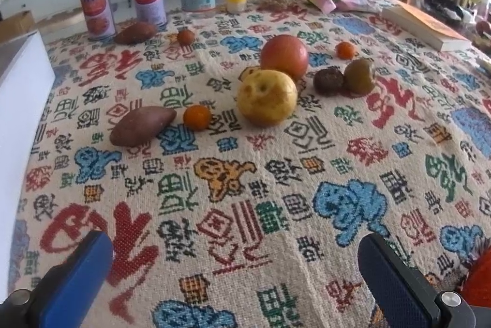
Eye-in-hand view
### What depth does the camera see the yellow pear seen at <266, 97> at?
I'd estimate 30.4 cm.

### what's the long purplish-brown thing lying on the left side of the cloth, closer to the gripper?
it looks like a sweet potato.

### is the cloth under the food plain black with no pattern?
no, the cloth is cream-coloured and covered in colourful figures and characters.

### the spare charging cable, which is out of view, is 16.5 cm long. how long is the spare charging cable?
16.5 cm

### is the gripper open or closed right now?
the gripper is open, with a wide gap between its two fingers.

